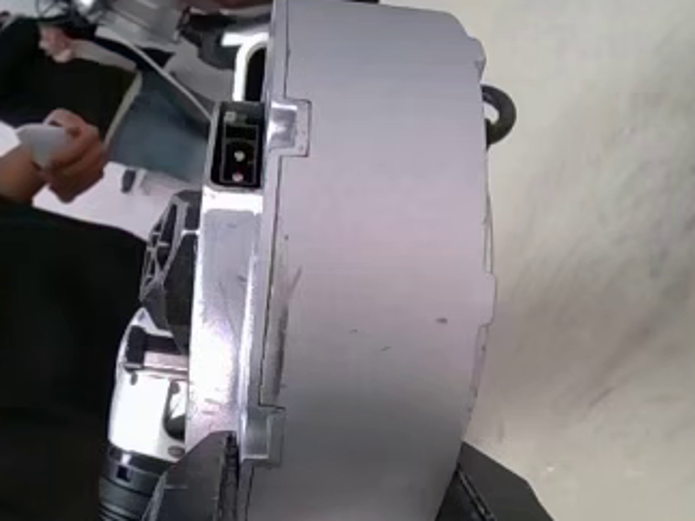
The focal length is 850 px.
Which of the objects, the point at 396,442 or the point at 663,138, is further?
the point at 663,138

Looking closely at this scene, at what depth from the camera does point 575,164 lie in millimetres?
386

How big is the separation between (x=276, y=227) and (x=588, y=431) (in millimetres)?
253

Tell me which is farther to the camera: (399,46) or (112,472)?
(112,472)

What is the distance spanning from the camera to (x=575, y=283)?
35.5 cm

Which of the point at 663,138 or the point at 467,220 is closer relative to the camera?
the point at 467,220

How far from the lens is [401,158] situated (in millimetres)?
95

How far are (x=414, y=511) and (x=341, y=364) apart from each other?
20mm

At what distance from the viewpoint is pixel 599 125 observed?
15.04 inches

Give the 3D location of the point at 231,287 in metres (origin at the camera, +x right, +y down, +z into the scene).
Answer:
(-0.013, 0.003, 0.095)

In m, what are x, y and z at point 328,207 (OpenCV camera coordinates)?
(-0.002, -0.005, 0.091)

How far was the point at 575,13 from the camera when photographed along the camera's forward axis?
437mm

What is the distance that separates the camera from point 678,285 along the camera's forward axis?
0.302 m

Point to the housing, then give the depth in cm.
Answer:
(371, 334), 9.0 cm

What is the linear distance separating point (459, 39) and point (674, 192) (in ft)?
0.771

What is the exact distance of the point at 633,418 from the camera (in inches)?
11.69

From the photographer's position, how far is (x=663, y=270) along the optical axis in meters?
0.312

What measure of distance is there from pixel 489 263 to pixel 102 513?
268 mm
